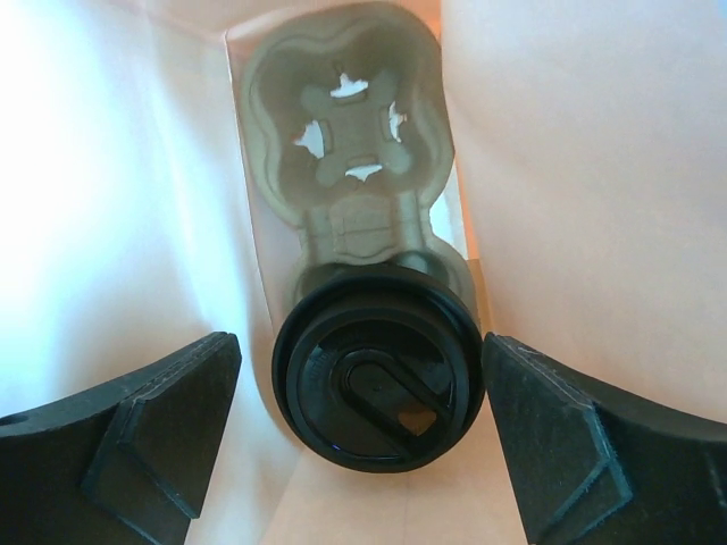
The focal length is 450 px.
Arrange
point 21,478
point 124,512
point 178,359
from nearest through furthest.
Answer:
point 21,478, point 124,512, point 178,359

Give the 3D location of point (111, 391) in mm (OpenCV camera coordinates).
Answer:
(-52, 25, 92)

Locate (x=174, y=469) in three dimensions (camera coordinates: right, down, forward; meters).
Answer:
(-0.043, 0.046, 0.103)

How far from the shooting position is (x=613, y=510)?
2.94 inches

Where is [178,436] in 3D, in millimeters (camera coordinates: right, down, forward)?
(-43, 39, 105)

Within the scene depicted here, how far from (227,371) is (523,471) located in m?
0.09

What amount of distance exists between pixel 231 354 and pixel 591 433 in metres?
0.10

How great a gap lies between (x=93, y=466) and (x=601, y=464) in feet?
0.28

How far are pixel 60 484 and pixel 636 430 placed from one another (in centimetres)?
8.7

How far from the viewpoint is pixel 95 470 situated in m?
0.07

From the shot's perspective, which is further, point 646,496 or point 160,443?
point 160,443

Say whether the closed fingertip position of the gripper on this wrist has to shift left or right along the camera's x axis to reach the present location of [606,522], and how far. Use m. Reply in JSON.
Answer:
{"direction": "right", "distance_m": 0.046}

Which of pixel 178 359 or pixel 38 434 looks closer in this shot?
pixel 38 434

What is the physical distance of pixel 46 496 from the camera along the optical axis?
62 mm

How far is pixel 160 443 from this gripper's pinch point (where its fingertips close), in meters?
0.07

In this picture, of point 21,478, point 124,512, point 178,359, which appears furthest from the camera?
point 178,359

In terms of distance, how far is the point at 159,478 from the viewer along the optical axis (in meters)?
0.10

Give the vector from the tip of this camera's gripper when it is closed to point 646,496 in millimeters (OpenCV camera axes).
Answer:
(45, 15, -83)

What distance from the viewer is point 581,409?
0.280 ft

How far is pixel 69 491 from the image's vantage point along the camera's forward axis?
66mm

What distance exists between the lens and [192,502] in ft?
0.37

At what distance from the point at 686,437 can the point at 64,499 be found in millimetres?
89

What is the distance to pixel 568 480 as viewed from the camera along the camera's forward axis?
0.09 m

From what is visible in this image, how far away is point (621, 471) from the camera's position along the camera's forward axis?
0.07 meters

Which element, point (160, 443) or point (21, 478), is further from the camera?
point (160, 443)
